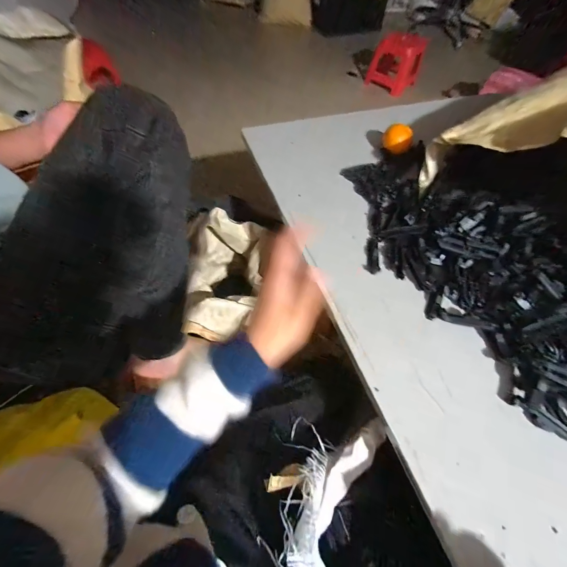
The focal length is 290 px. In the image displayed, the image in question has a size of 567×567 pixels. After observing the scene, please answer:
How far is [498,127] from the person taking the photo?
17.50 inches

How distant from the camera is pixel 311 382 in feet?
1.503

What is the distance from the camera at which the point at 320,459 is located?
14.86 inches

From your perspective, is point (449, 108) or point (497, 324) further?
point (449, 108)

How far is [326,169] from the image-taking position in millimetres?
600

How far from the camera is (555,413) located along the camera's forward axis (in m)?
0.354

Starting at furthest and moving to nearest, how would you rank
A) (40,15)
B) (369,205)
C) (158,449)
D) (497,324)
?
1. (40,15)
2. (369,205)
3. (497,324)
4. (158,449)

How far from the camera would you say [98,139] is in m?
0.400

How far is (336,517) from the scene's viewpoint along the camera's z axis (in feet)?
1.455

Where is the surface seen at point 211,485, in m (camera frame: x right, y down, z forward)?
(-0.096, 0.271, 0.388)

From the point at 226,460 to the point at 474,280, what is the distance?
0.449 meters

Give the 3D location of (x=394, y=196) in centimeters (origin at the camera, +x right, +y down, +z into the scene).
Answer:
(20.7, -16.3, 54.2)

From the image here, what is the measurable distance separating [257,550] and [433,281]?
434 mm

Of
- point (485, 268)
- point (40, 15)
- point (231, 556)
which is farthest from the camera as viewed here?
point (40, 15)

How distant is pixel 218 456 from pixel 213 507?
5.7 centimetres

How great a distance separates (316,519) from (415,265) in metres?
0.367

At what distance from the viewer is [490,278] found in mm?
435

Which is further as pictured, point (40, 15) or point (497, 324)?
point (40, 15)

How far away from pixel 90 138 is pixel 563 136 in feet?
1.957

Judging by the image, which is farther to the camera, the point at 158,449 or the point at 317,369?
the point at 317,369

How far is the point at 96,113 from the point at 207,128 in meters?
0.970

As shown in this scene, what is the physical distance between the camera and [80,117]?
37.0cm

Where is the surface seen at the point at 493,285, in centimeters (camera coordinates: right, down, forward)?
(31.2, 0.3, 43.2)
